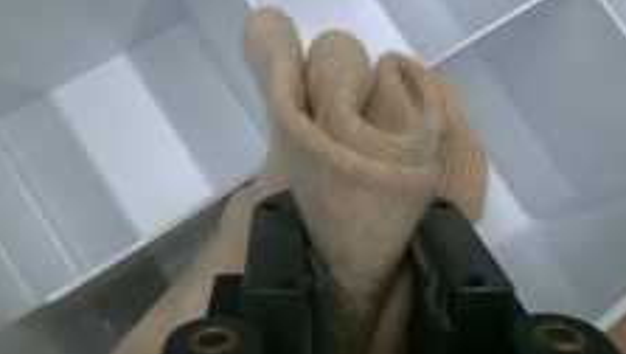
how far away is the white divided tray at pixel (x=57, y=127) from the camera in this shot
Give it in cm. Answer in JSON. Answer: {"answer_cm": 17.7}
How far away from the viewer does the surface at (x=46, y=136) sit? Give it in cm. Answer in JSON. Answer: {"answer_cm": 17.6}
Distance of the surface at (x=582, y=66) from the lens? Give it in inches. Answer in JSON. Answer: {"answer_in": 6.8}
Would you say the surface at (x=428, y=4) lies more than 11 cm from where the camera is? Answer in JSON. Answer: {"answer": true}
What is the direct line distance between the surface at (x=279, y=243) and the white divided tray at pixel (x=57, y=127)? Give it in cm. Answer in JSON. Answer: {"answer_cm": 12.0}
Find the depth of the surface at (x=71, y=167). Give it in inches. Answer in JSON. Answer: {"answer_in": 6.9}
